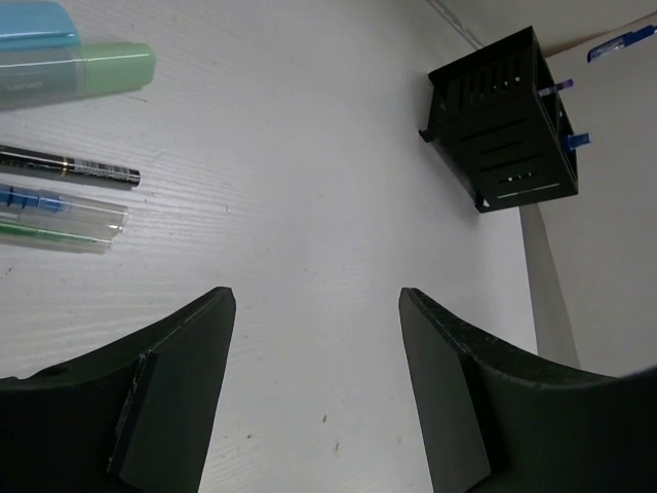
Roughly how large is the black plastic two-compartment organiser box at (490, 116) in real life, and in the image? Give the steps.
Actual size ≈ 20.8 cm
Opposite edges: (466, 57), (526, 203)
Apparent size = √((526 − 466)² + (203 − 57)²) = 158 px
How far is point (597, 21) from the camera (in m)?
0.694
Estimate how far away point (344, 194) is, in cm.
36.1
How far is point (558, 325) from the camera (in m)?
0.778
